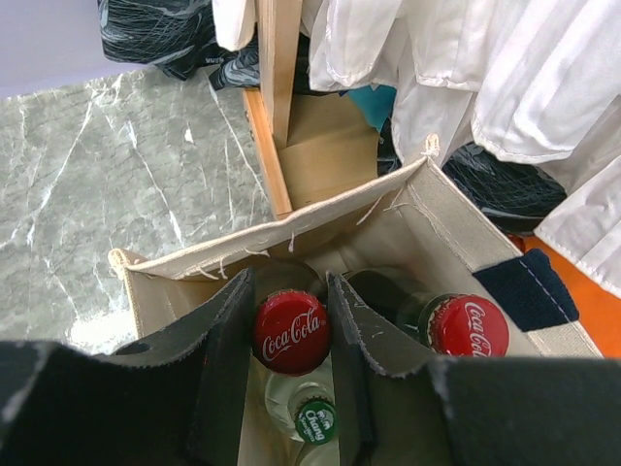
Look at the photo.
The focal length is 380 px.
When pixel (365, 277) and pixel (127, 415) are compared by distance to the camera, the closer is pixel (127, 415).
The distance of pixel (18, 266) from pixel (24, 297) is about 3.2 centimeters.
Comparing pixel (323, 99) with pixel (139, 42), the nearer to the camera is pixel (139, 42).
Pixel (412, 77) and pixel (24, 297) differ in depth, and the closer of them is pixel (412, 77).
